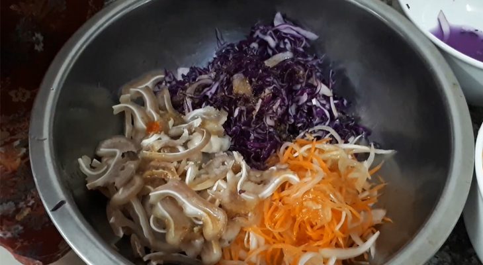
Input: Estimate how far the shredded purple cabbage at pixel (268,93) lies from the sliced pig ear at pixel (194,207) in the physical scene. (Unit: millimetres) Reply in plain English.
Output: Looks like 128 mm.
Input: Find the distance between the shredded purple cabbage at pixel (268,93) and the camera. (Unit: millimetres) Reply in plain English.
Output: About 617 mm.
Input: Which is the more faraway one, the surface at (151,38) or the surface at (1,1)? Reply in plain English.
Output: The surface at (151,38) sits farther back.
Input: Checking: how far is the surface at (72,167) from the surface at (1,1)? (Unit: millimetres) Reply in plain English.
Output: Around 127 mm.
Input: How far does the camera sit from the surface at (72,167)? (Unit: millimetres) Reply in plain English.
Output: It's roughly 560 mm from the lens.
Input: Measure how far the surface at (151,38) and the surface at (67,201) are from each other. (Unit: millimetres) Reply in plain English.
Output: Just about 180 mm.
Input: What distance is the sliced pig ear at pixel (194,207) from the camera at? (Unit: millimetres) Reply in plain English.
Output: Roughly 539 mm.
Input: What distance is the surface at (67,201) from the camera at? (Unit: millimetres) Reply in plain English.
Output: Roughly 510 mm from the viewpoint.
